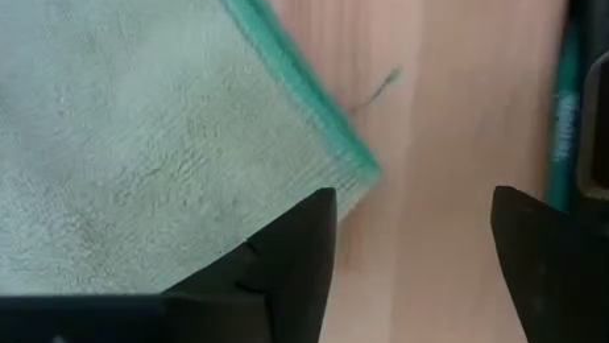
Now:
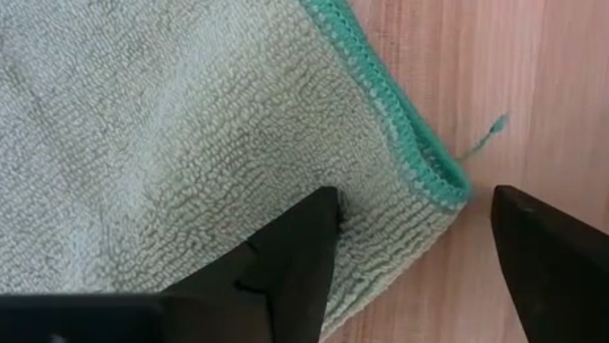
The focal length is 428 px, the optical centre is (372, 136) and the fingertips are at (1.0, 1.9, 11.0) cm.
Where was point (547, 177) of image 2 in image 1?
[432, 114]
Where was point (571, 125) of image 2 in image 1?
[449, 73]
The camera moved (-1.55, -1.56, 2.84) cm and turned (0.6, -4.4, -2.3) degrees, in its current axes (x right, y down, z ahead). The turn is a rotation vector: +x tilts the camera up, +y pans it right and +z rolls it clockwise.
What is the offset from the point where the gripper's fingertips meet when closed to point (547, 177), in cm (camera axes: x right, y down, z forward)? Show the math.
In image 1: (432, 114)
Lens distortion: small
With the camera's turn undone = (432, 114) rotated by (-0.6, 4.4, 2.3) degrees = (467, 121)
Parallax in x = 467 − 547 = -80 px
Pixels from centre = 467 − 372 = 95 px
Depth = (focal length × move right − pixels from centre × move ahead) ÷ parallax = (428 × (-1.55) − 95 × 2.84) ÷ (-80) = (-663.4 − 269.8) ÷ (-80) = -933.2 ÷ (-80) = 11.7 cm
Right of the camera = (x − centre x) × depth ÷ focal length = (547 − 372) × 11.7 ÷ 428 = 4.8 cm
Down from the camera = (y − centre y) × depth ÷ focal length = (177 − 136) × 11.7 ÷ 428 = 1.1 cm
Offset = (right, down, depth) − fingertips = (4.8, 1.1, 11.7) − (1.0, 1.9, 11.0) = (3.8, -0.8, 0.7) cm
If I closed now, would that point be between the fingertips? maybe
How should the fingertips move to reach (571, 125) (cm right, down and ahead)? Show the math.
In image 1: (449, 73)
Lens distortion: small
With the camera's turn undone = (449, 73) rotated by (-0.6, 4.4, 2.3) degrees = (486, 80)
Parallax in x = 486 − 571 = -85 px
Pixels from centre = 486 − 372 = 114 px
Depth = (focal length × move right − pixels from centre × move ahead) ÷ parallax = (428 × (-1.55) − 114 × 2.84) ÷ (-85) = (-663.4 − 323.76) ÷ (-85) = -987.16 ÷ (-85) = 11.6 cm
Right of the camera = (x − centre x) × depth ÷ focal length = (571 − 372) × 11.6 ÷ 428 = 5.4 cm
Down from the camera = (y − centre y) × depth ÷ focal length = (125 − 136) × 11.6 ÷ 428 = -0.3 cm
Offset = (right, down, depth) − fingertips = (5.4, -0.3, 11.6) − (1.0, 1.9, 11.0) = (4.4, -2.2, 0.6) cm
If I closed now, would that point be between the fingertips? no
